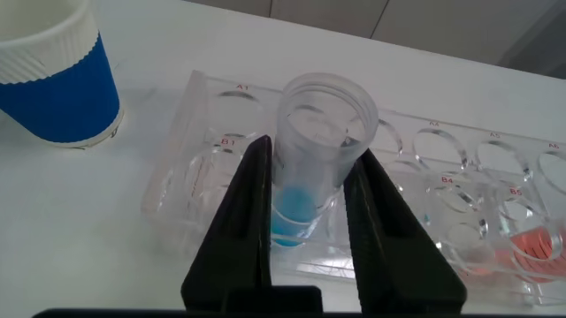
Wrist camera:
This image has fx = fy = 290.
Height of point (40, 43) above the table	3.4 inches
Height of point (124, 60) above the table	0.0 inches
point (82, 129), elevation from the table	0.8 inches
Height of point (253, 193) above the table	3.8 inches
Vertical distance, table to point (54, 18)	3.2 inches
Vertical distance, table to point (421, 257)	4.4 inches
